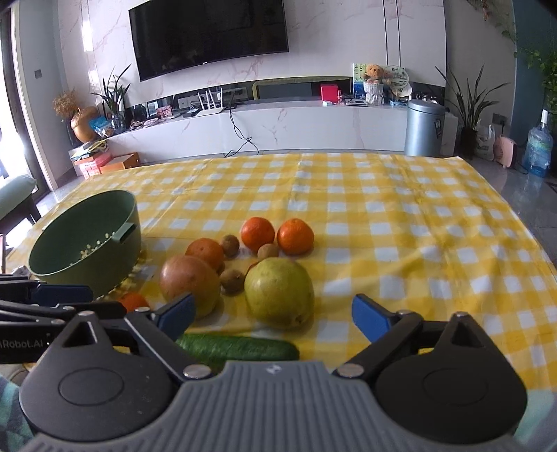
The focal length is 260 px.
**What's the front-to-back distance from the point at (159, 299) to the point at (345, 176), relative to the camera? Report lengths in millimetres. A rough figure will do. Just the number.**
201

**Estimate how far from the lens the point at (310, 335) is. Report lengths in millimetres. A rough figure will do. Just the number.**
237

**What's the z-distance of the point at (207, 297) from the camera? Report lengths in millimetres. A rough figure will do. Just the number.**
242

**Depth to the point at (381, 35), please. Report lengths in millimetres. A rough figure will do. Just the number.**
1331

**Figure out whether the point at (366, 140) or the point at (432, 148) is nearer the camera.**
point at (432, 148)

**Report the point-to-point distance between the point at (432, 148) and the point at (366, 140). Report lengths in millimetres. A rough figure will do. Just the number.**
473

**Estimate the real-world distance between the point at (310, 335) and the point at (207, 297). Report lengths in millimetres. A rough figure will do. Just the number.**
106

